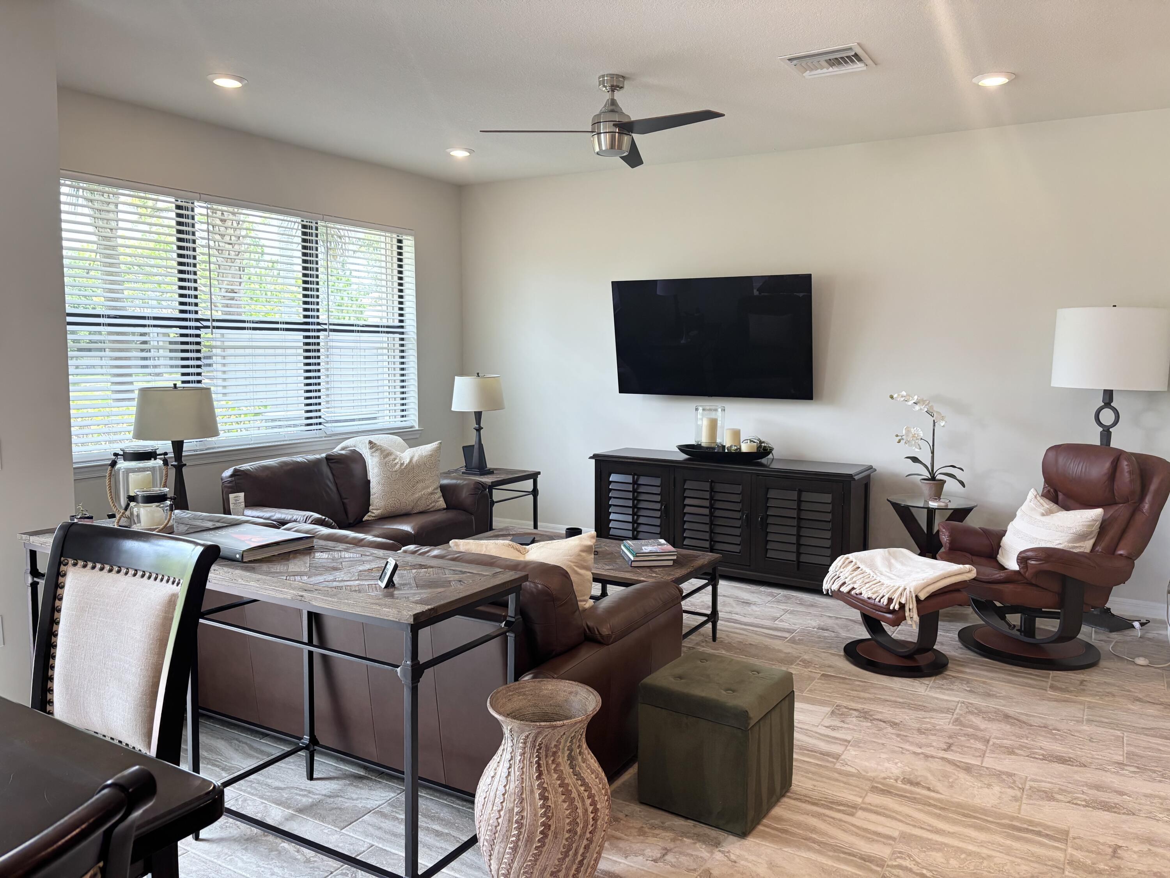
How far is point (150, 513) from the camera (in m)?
3.03
